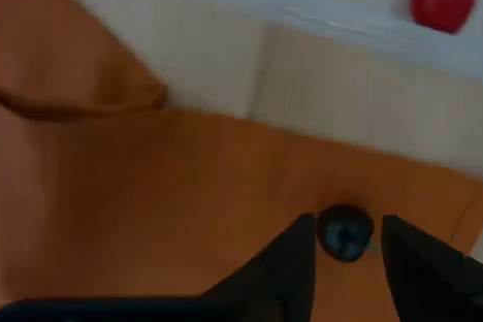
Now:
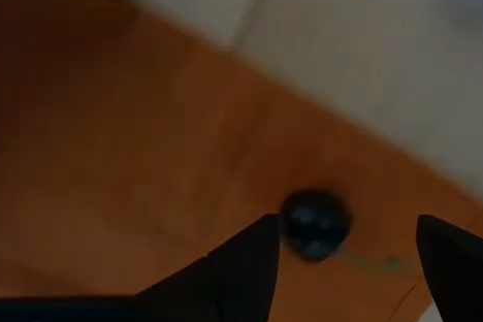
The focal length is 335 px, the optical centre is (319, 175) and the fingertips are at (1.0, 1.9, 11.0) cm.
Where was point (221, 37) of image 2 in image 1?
[239, 111]
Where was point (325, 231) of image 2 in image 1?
[355, 234]
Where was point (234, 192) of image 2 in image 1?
[279, 222]
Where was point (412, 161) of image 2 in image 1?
[410, 161]
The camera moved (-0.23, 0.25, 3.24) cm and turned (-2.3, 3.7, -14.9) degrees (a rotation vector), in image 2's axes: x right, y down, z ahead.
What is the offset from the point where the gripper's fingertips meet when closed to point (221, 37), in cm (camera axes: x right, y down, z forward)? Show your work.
In image 1: (239, 111)
Lens distortion: small
Without the rotation = (239, 111) rotated by (2.3, -3.7, 14.9) degrees = (237, 74)
Shift in y = 74 − 37 = 37 px
Pixels from centre = 74 − 175 = -101 px
Depth = (focal length × move down − pixels from centre × move ahead) / shift = (335 × 0.25 − (-101) × 3.24) / 37 = (83.75 − (-327.24)) / 37 = 410.99 / 37 = 11.1 cm
Right of the camera = (x − centre x) × depth / focal length = (221 − 319) × 11.1 / 335 = -3.2 cm
Down from the camera = (y − centre y) × depth / focal length = (37 − 175) × 11.1 / 335 = -4.6 cm
Offset = (right, down, depth) − fingertips = (-3.2, -4.6, 11.1) − (1.0, 1.9, 11.0) = (-4.2, -6.5, 0.1) cm
Is that point where the fingertips would close? no
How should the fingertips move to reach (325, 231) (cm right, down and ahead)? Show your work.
In image 1: (355, 234)
Lens distortion: small
Without the rotation = (355, 234) rotated by (2.3, -3.7, 14.9) degrees = (319, 225)
Shift in x = 319 − 325 = -6 px, too small to triangulate
Depth by eye ≈ 12.5 cm
Right of the camera = (x − centre x) × depth / focal length = (325 − 319) × 12.5 / 335 = 0.2 cm
Down from the camera = (y − centre y) × depth / focal length = (231 − 175) × 12.5 / 335 = 2.1 cm
Offset = (right, down, depth) − fingertips = (0.2, 2.1, 12.5) − (1.0, 1.9, 11.0) = (-0.8, 0.2, 1.5) cm
Is that point where the fingertips would close? maybe
